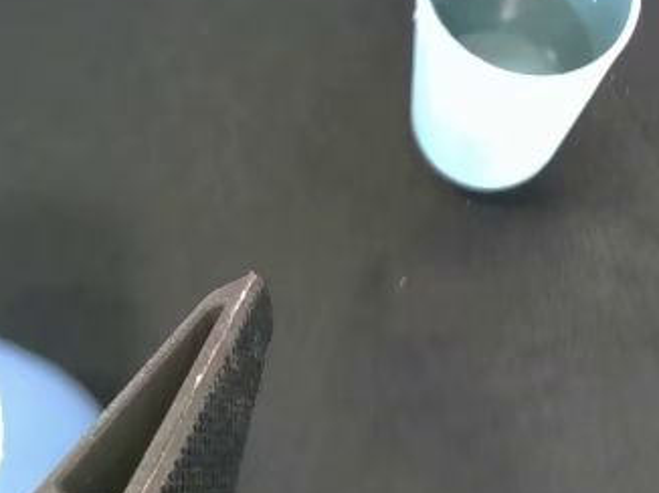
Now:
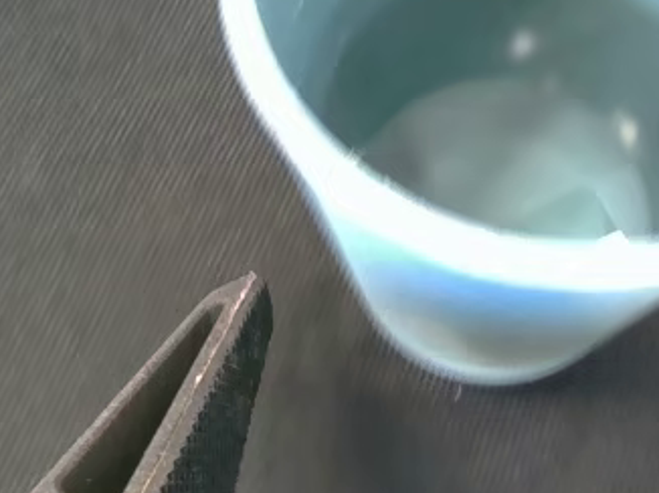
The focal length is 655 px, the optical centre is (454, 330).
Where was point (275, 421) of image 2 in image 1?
[371, 216]
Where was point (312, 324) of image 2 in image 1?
[388, 165]
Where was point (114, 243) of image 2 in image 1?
[277, 118]
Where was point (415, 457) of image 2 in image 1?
[447, 235]
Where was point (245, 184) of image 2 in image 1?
[349, 88]
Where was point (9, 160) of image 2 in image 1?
[213, 71]
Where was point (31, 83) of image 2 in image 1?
[222, 27]
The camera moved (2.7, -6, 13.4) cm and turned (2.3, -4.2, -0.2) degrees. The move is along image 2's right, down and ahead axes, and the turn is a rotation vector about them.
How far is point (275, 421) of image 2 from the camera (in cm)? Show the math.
Same point in image 1: (371, 216)
Lens distortion: small
Without the rotation = (371, 216) rotated by (-2.3, 4.2, 0.2) degrees = (420, 243)
Parallax in y = 243 - 421 = -178 px
Pixels from centre = 243 - 330 = -87 px
Depth = (focal length * move down - pixels from centre * move ahead) / parallax = (655 * (-6) - (-87) * 13.4) / (-178) = (-3930 - (-1165.8)) / (-178) = -2764.2 / (-178) = 15.5 cm
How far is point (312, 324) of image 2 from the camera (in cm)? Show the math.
Same point in image 1: (388, 165)
Lens distortion: small
Without the rotation = (388, 165) rotated by (-2.3, 4.2, 0.2) degrees = (437, 193)
Parallax in y = 193 - 324 = -131 px
Pixels from centre = 193 - 330 = -137 px
Depth = (focal length * move down - pixels from centre * move ahead) / parallax = (655 * (-6) - (-137) * 13.4) / (-131) = (-3930 - (-1835.8)) / (-131) = -2094.2 / (-131) = 16.0 cm
